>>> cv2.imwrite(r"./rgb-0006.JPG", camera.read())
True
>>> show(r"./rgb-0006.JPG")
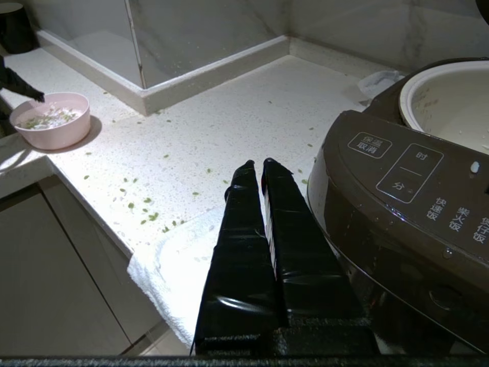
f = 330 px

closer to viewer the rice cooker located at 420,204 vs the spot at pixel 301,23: The rice cooker located at 420,204.
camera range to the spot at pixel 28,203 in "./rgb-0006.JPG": 54.2 cm.
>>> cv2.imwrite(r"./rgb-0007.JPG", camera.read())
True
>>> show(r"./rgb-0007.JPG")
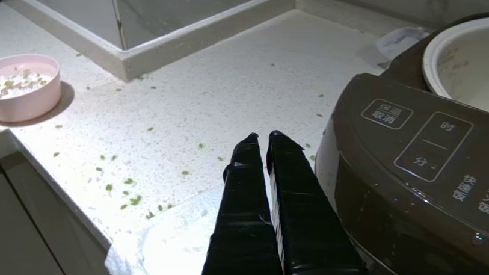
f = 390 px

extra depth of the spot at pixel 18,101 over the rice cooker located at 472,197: 33.0 cm.
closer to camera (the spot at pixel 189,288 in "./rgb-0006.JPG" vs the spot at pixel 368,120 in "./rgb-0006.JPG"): The spot at pixel 368,120 in "./rgb-0006.JPG".
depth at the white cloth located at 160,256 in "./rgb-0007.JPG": 35.4 cm.
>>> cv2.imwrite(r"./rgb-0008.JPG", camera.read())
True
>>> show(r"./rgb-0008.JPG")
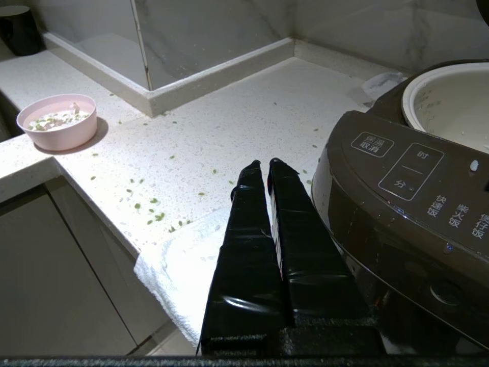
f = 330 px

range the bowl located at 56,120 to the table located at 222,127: 27.5 cm.
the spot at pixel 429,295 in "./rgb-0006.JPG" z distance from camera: 16.3 cm.
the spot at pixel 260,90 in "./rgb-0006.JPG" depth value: 67.2 cm.
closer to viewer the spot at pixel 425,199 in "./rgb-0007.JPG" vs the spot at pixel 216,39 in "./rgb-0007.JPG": The spot at pixel 425,199 in "./rgb-0007.JPG".
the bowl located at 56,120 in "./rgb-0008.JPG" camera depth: 54.7 cm.
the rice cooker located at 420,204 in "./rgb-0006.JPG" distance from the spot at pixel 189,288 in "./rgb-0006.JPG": 24.2 cm.
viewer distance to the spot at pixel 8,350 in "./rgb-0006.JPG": 66.9 cm.
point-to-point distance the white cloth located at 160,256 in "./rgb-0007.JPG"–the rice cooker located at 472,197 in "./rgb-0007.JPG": 27.1 cm.
